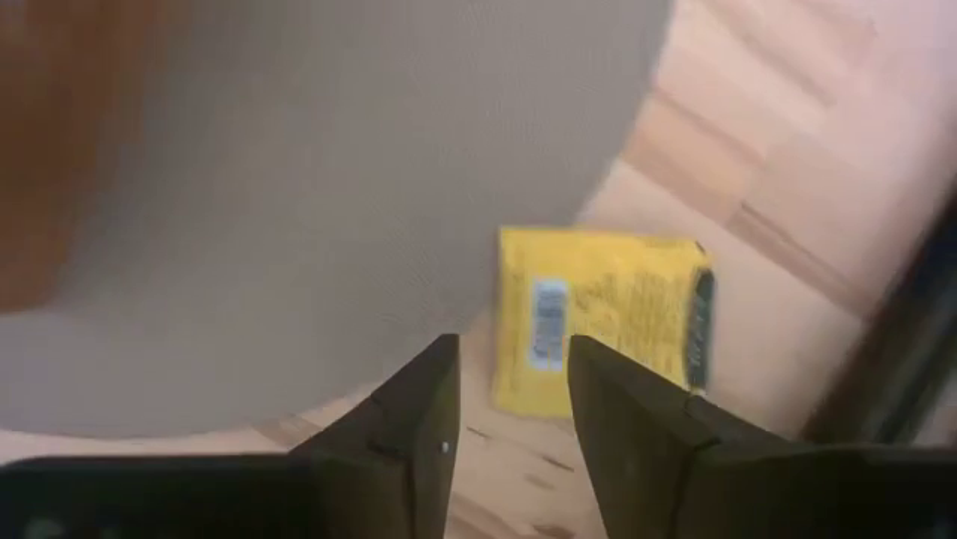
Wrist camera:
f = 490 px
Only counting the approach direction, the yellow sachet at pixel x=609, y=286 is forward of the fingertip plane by 6 centimetres.
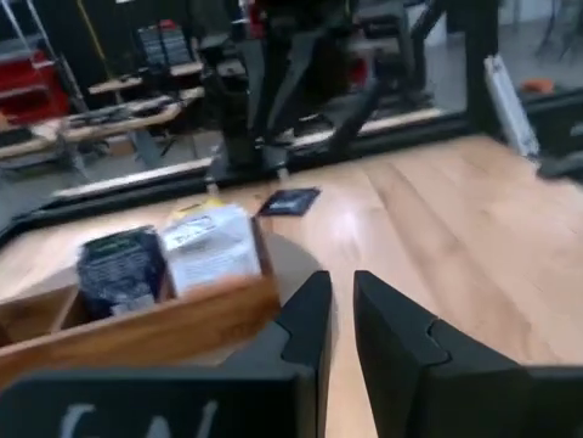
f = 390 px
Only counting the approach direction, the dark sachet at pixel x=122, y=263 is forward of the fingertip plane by 19 centimetres.
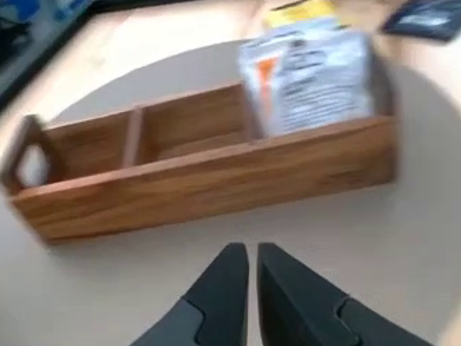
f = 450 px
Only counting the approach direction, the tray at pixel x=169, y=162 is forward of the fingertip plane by 16 centimetres.
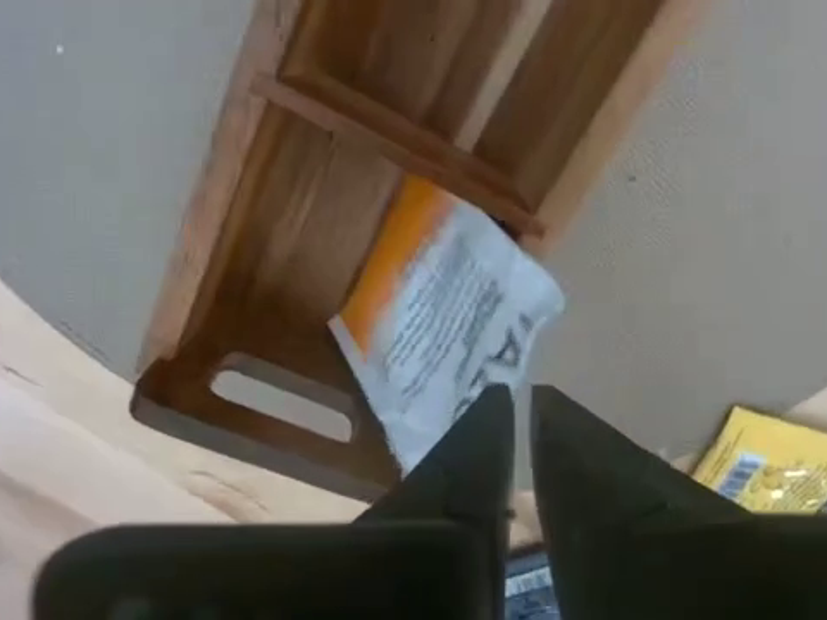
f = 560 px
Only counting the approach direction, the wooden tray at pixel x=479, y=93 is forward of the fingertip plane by 7 centimetres.
